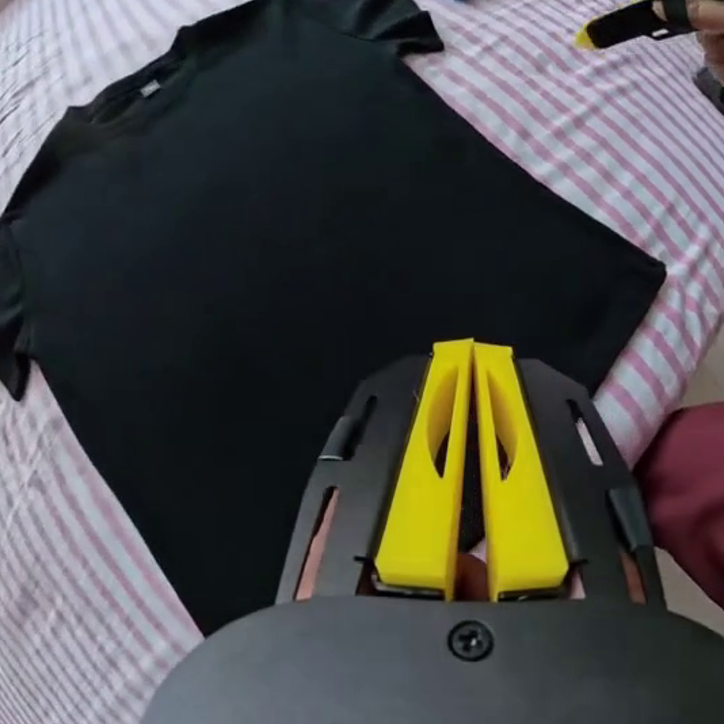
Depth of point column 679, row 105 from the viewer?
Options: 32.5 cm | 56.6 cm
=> 32.5 cm
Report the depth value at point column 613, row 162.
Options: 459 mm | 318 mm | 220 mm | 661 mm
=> 318 mm
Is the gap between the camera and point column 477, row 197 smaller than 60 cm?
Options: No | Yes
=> Yes
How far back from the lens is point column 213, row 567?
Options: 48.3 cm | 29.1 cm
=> 29.1 cm
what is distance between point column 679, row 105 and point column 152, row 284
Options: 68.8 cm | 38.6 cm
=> 68.8 cm
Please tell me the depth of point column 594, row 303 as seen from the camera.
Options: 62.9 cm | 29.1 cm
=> 29.1 cm
